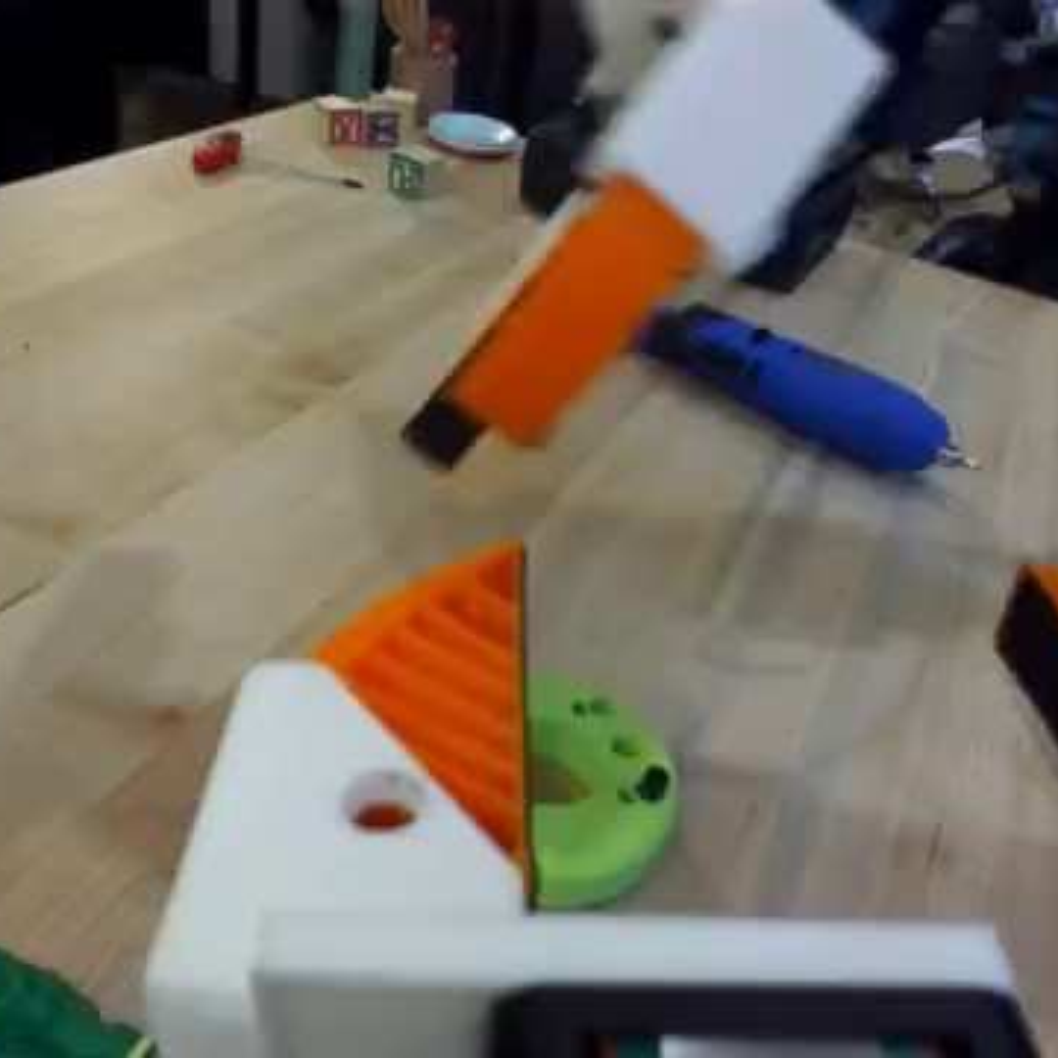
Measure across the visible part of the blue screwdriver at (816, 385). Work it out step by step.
True size ≈ 4.6 cm
Edges: (795, 432), (829, 357)
Size in pixels = sqrt((829 - 795)^2 + (432 - 357)^2) = 82 px
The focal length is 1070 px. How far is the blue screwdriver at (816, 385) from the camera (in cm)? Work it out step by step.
Depth = focal length * true size / size in pixels = 1070 * 4.6 / 82 = 60.0 cm
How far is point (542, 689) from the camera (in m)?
0.386
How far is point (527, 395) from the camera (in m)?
0.221
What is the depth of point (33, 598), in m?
0.408
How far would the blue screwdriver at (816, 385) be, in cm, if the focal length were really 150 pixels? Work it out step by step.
Depth = focal length * true size / size in pixels = 150 * 4.6 / 82 = 8.4 cm
